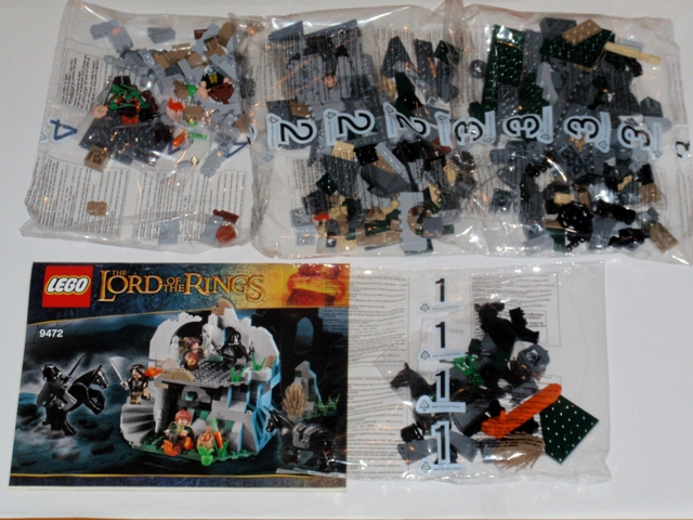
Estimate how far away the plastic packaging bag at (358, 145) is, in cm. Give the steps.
Opposite edges: (358, 7), (358, 254)
Actual size ≈ 20.8 cm
Size in pixels = 254 - 7 = 247 px
Focal length ≈ 2000 px
Depth = focal length × actual size / size in pixels = 2000 × 20.8 / 247 = 168.4 cm
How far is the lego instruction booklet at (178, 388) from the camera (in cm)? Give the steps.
Opposite edges: (20, 374), (346, 374)
Actual size ≈ 25.7 cm
Size in pixels = 346 - 20 = 326 px
Depth = focal length × actual size / size in pixels = 2000 × 25.7 / 326 = 157.7 cm
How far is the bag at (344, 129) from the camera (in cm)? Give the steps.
Opposite edges: (355, 8), (355, 253)
Actual size ≈ 20.7 cm
Size in pixels = 253 - 8 = 245 px
Depth = focal length × actual size / size in pixels = 2000 × 20.7 / 245 = 169.0 cm
